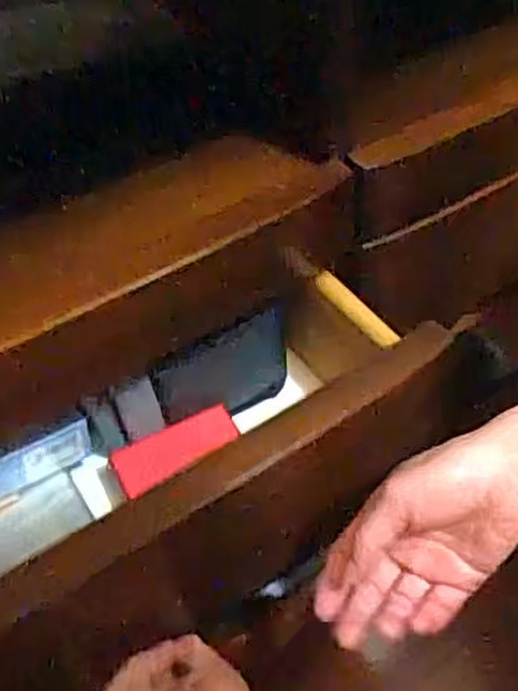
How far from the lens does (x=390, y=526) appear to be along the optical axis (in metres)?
0.390

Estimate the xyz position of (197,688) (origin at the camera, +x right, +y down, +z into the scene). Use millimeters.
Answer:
(-30, 175, 401)

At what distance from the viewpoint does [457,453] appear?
0.383 metres

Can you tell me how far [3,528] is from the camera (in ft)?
1.681

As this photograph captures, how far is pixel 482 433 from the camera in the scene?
383 mm

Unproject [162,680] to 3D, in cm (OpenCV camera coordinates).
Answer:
(-4.8, 17.1, 40.3)

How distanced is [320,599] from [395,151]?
0.264m

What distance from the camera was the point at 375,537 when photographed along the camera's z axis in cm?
39.1

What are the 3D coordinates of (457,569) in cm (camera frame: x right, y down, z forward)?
(10.8, 12.1, 41.2)

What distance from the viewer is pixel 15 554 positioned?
0.513 m

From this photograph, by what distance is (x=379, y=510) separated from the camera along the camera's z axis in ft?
1.280

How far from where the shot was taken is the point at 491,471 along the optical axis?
0.381 metres

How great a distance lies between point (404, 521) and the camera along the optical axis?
389 millimetres
